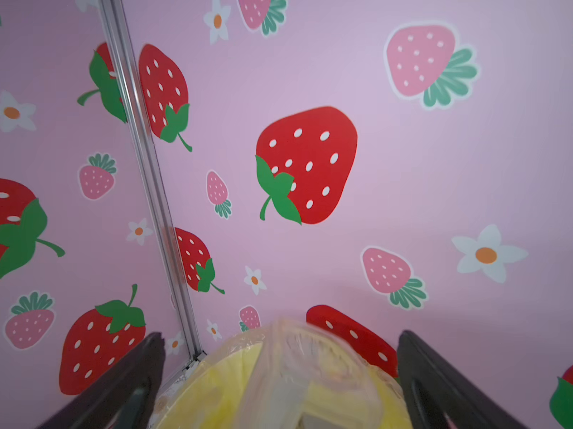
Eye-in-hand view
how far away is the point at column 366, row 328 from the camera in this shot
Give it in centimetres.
39.5 centimetres.
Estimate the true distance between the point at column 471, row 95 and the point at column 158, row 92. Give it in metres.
0.557 metres.
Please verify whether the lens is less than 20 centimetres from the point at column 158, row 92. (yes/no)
No.
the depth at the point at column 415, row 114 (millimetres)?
274 millimetres.
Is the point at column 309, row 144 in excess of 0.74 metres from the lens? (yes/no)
No.
